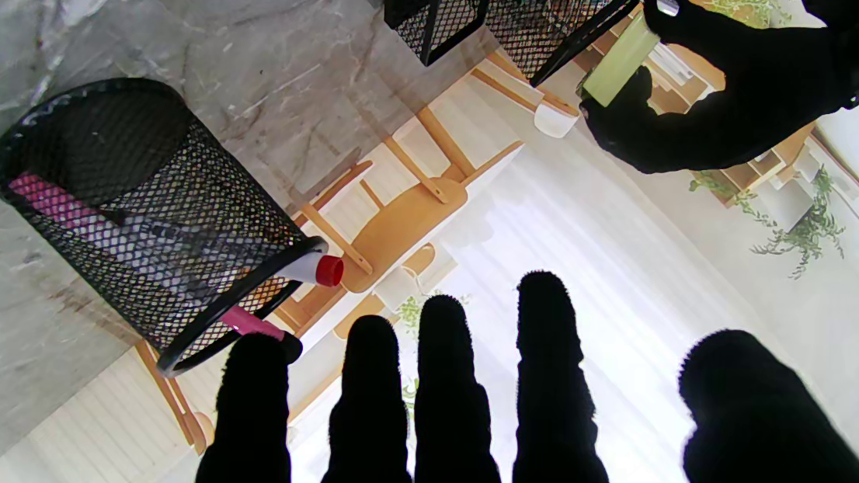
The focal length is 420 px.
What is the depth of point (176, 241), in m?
0.18
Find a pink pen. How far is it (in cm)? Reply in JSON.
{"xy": [50, 202], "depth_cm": 16.1}
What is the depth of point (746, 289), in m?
0.50
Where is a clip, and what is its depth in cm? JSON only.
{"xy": [621, 63], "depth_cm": 24.8}
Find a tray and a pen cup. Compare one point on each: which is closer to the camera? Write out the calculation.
Tray: pixel (516, 19), depth ≈ 24.8 cm
Pen cup: pixel (137, 221), depth ≈ 17.8 cm
Depths: 17.8 < 24.8
Answer: pen cup
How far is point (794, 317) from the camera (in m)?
0.50
